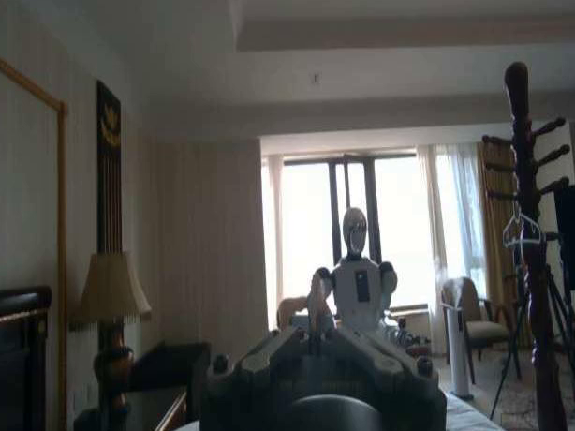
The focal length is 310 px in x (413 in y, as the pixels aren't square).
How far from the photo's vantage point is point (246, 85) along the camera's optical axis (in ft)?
9.837

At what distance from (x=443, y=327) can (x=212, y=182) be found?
11.548 ft

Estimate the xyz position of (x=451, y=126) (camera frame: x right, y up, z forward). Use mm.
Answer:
(1948, 794, 3545)

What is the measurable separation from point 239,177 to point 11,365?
241.7 cm

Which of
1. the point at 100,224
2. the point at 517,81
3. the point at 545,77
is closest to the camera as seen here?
the point at 517,81

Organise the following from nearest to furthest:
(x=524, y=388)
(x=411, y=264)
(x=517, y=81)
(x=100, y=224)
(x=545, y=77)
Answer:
(x=517, y=81)
(x=100, y=224)
(x=524, y=388)
(x=545, y=77)
(x=411, y=264)

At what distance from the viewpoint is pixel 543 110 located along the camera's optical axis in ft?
11.749

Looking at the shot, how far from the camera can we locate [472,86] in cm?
330.4

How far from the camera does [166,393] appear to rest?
81.33 inches

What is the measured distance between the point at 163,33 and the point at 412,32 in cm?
198.7

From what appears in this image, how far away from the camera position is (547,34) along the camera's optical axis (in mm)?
2606

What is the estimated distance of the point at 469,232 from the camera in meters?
4.597

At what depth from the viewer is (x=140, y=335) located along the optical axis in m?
2.755

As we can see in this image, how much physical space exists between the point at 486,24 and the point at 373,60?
969mm

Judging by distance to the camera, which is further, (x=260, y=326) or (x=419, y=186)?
(x=419, y=186)

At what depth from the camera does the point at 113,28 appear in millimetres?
2206

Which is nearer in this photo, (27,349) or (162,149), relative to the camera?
(27,349)

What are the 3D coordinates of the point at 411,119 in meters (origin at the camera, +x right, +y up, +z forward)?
(1.446, 0.837, 3.504)

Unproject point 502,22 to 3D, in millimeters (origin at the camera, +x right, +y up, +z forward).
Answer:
(1864, 1251, 2584)

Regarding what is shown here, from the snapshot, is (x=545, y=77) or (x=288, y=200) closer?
(x=545, y=77)

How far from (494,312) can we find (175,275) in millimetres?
3936

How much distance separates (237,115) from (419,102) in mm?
2101

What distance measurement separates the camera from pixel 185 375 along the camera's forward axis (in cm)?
241.1
